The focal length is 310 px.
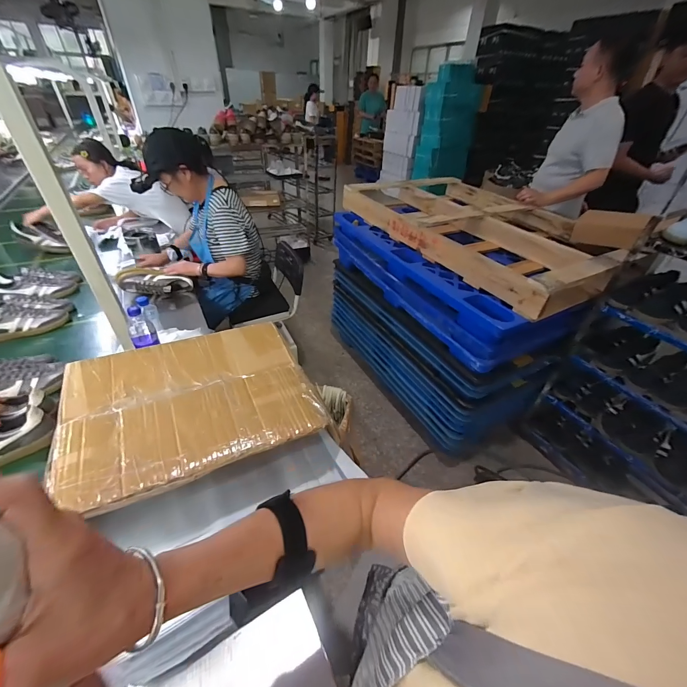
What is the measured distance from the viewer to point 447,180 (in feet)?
7.49

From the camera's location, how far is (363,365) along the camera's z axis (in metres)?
1.92

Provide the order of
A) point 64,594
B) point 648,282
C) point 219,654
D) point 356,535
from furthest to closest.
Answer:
point 648,282
point 219,654
point 356,535
point 64,594

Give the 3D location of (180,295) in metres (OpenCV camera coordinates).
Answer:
(-0.677, -0.199, 1.299)

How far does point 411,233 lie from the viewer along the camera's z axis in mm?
1426

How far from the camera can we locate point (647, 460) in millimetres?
1188

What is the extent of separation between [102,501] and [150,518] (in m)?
0.11

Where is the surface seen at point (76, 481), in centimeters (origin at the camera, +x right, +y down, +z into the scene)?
(-34.3, 17.7, 40.2)

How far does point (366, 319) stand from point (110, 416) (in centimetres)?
140.4

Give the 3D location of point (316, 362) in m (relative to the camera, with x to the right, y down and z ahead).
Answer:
(-0.172, 0.117, 1.974)

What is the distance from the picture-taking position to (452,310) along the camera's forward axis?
120.0cm

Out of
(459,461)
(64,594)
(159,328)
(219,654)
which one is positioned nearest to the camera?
(64,594)

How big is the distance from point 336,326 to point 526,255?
3.778ft

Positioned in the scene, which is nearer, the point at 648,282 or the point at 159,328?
the point at 159,328

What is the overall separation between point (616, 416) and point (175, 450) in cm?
161.8

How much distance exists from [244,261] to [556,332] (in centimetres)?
127.6

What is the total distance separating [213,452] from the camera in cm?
46.0

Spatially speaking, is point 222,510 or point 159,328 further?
point 159,328

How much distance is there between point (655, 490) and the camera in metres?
1.22

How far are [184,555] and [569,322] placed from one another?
1.45 meters

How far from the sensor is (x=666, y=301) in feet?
3.66

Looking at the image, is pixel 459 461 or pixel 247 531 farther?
pixel 459 461

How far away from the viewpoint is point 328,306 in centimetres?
264.3
